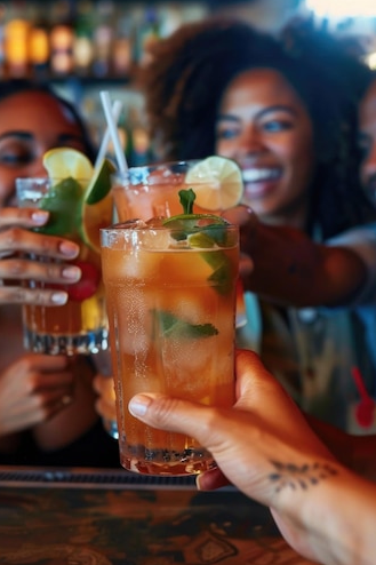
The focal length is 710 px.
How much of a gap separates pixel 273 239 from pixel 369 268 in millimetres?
599

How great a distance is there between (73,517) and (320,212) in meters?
1.60

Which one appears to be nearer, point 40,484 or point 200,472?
point 200,472

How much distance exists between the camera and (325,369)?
226 centimetres

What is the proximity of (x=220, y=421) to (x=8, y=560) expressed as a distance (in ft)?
1.56

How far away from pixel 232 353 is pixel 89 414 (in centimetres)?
114

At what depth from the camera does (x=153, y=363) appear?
0.87 m

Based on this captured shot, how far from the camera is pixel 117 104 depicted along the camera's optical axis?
1193 millimetres

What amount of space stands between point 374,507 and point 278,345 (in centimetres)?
163

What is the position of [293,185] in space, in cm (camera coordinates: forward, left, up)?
(236, -35, 32)

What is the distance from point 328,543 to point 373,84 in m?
2.03

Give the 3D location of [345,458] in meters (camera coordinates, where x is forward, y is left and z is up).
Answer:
(1.20, -0.27, -0.29)

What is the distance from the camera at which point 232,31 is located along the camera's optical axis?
99.1 inches

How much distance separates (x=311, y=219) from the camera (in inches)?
96.1

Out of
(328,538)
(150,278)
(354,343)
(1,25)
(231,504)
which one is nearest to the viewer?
(328,538)

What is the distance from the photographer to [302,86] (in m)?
2.42

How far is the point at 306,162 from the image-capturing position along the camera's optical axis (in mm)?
2370

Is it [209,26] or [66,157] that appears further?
[209,26]

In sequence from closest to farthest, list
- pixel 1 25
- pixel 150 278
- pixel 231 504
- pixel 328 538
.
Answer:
pixel 328 538 < pixel 150 278 < pixel 231 504 < pixel 1 25

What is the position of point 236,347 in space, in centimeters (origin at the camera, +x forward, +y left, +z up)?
(91, -6, -8)

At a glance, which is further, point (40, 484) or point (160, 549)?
point (40, 484)

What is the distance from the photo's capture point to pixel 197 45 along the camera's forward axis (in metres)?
2.53

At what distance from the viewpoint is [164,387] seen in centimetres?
86
